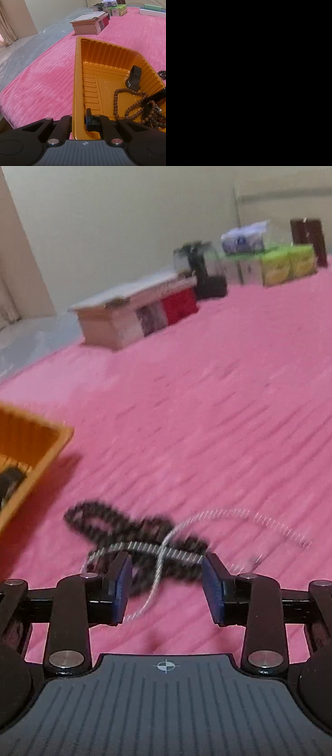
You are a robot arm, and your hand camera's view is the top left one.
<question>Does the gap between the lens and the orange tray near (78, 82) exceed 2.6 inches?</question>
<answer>Yes.</answer>
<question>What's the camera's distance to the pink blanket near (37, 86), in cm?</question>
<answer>The pink blanket near (37, 86) sits about 36.2 centimetres away.</answer>
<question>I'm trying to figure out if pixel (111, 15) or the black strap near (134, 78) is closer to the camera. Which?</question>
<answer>The black strap near (134, 78), it seems.</answer>
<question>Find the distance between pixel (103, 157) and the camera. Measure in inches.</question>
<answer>Maybe 1.8 inches.</answer>
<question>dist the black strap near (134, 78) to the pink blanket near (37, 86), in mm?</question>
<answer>They're about 315 millimetres apart.</answer>
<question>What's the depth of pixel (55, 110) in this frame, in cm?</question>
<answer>About 27.4 centimetres.</answer>
